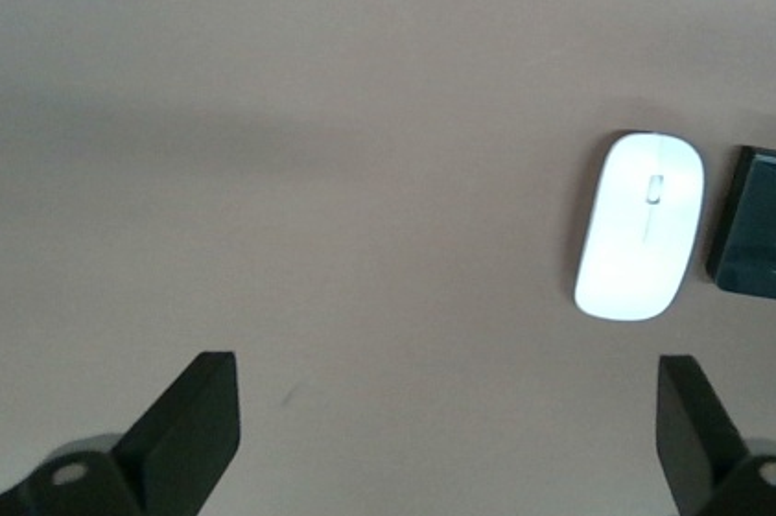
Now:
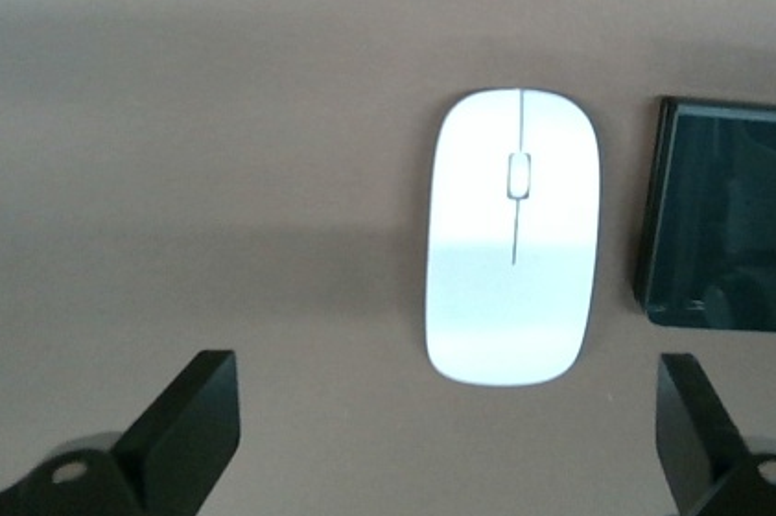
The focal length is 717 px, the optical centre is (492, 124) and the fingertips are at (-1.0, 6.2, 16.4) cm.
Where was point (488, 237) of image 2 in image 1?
[630, 225]
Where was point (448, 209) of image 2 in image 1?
[608, 204]
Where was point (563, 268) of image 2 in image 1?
[670, 248]
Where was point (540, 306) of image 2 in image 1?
[653, 269]
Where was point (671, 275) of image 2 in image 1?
[735, 259]
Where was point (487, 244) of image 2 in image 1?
[628, 229]
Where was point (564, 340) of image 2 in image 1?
[662, 294]
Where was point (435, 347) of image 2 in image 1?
[579, 291]
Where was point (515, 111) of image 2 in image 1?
[656, 148]
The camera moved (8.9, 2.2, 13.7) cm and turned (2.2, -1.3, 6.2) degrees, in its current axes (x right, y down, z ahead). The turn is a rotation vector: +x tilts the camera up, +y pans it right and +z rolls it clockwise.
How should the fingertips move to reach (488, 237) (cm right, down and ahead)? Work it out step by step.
Match in image 1: (630, 225)
Lens distortion: small
Corrected for the turn = (630, 225) rotated by (-2.2, 1.3, -6.2) degrees = (659, 237)
Disparity in x = 659 − 488 = 171 px
Pixels from centre = 659 − 492 = 167 px
Depth = (focal length × move right − pixels from centre × move ahead) ÷ disparity = (717 × 8.9 − 167 × 13.7) ÷ 171 = (6381.3 − 2287.9) ÷ 171 = 4093.4 ÷ 171 = 23.9 cm
Right of the camera = (x − centre x) × depth ÷ focal length = (488 − 492) × 23.9 ÷ 717 = -0.1 cm
Down from the camera = (y − centre y) × depth ÷ focal length = (237 − 124) × 23.9 ÷ 717 = 3.8 cm
From the fingertips = (right, down, depth) − fingertips = (-0.1, 3.8, 23.9) − (-1.0, 6.2, 16.4) = (0.9, -2.4, 7.5) cm
Between the fingers? no
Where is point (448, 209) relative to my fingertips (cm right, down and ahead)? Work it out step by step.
Match in image 1: (608, 204)
Lens distortion: small
Corrected for the turn = (608, 204) rotated by (-2.2, 1.3, -6.2) degrees = (635, 218)
Disparity in x = 635 − 448 = 187 px
Pixels from centre = 635 − 492 = 143 px
Depth = (focal length × move right − pixels from centre × move ahead) ÷ disparity = (717 × 8.9 − 143 × 13.7) ÷ 187 = (6381.3 − 1959.1) ÷ 187 = 4422.2 ÷ 187 = 23.6 cm
Right of the camera = (x − centre x) × depth ÷ focal length = (448 − 492) × 23.6 ÷ 717 = -1.4 cm
Down from the camera = (y − centre y) × depth ÷ focal length = (209 − 124) × 23.6 ÷ 717 = 2.8 cm
From the fingertips = (right, down, depth) − fingertips = (-1.4, 2.8, 23.6) − (-1.0, 6.2, 16.4) = (-0.4, -3.4, 7.2) cm
Between the fingers? no
